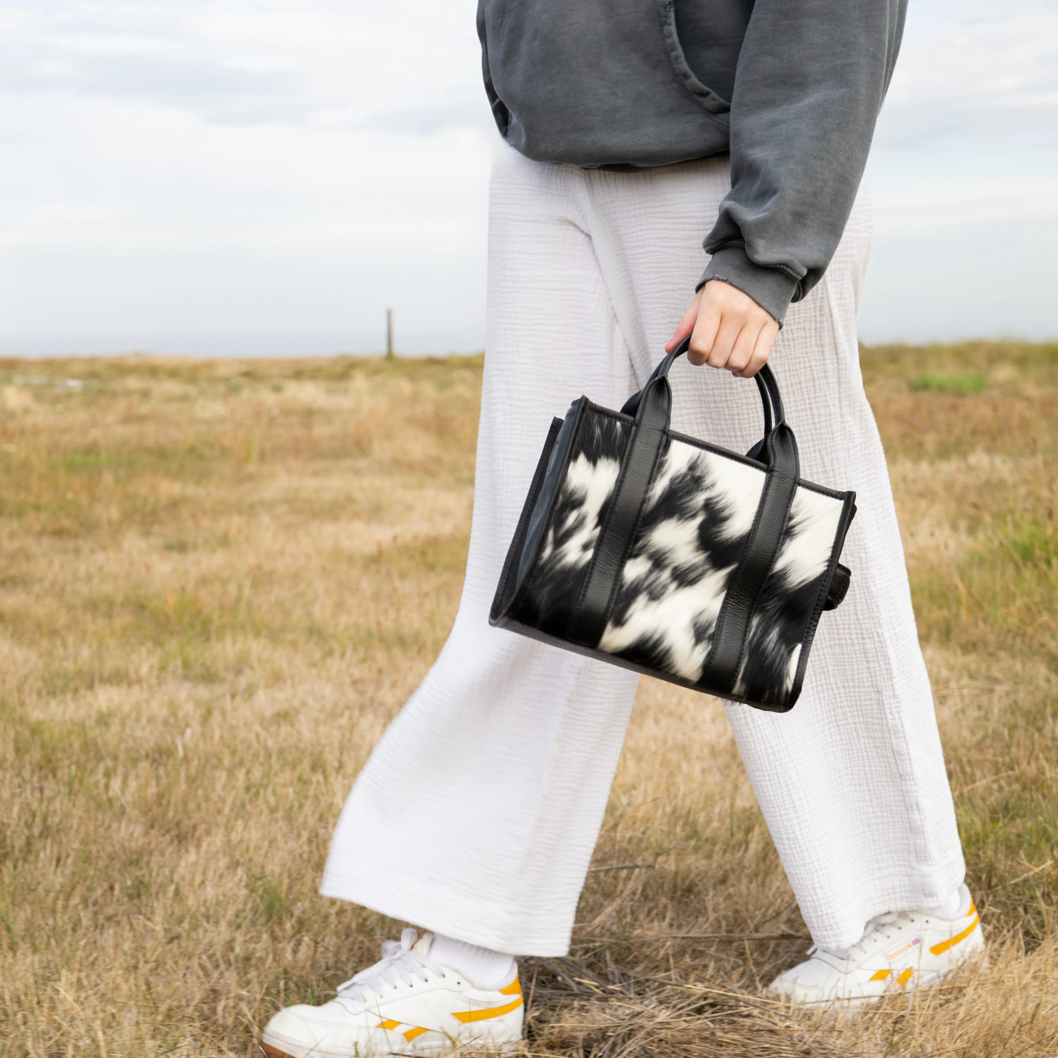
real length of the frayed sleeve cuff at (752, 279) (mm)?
about 84mm

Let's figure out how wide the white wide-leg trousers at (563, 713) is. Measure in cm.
about 48.1cm

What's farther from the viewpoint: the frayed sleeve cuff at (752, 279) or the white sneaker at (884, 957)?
the white sneaker

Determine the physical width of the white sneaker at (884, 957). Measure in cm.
about 8.4cm

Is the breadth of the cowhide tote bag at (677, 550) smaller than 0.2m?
nope

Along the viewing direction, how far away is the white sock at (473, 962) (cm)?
about 176.2cm

